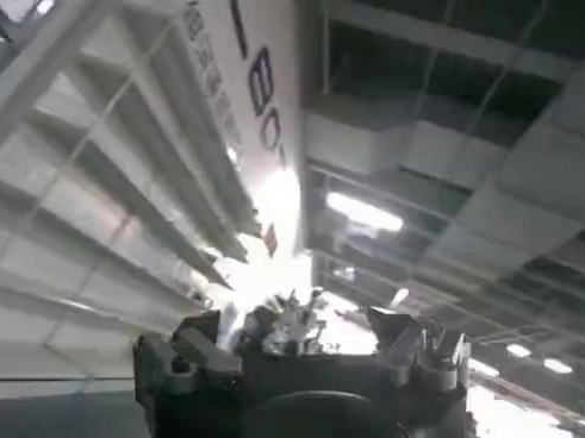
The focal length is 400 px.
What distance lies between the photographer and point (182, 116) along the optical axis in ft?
8.395

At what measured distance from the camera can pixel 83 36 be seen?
5.207 feet

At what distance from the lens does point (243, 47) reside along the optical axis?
3.047 m

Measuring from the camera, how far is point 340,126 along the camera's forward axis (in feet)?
16.467

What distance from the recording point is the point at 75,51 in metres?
1.563

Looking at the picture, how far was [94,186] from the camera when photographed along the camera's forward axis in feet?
7.079

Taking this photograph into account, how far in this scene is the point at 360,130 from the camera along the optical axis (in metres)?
4.864
